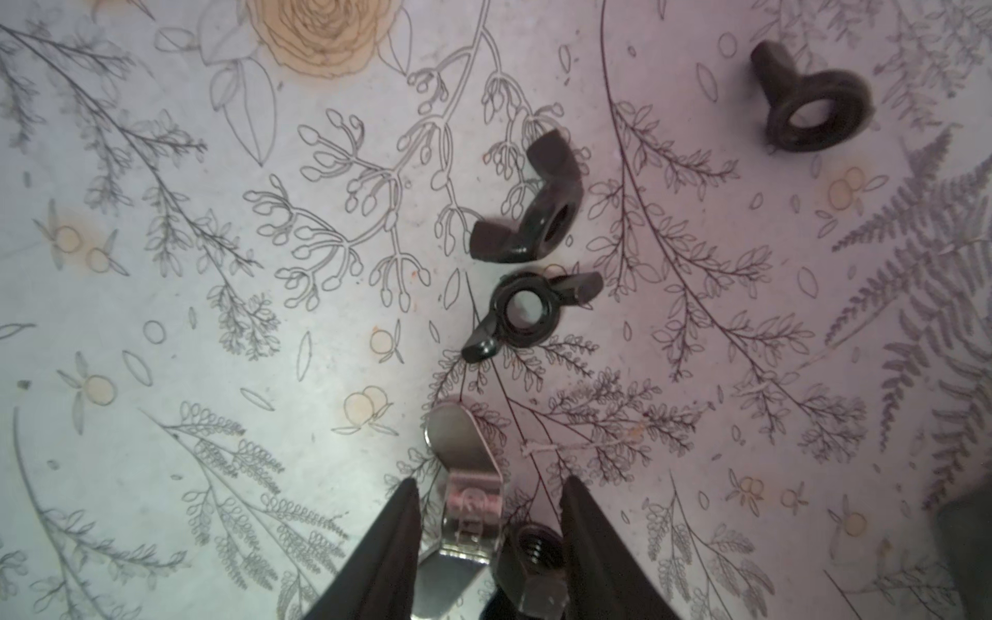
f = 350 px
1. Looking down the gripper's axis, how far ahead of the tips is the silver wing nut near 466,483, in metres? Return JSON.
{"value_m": 0.005}
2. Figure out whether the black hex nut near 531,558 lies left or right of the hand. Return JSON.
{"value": "right"}
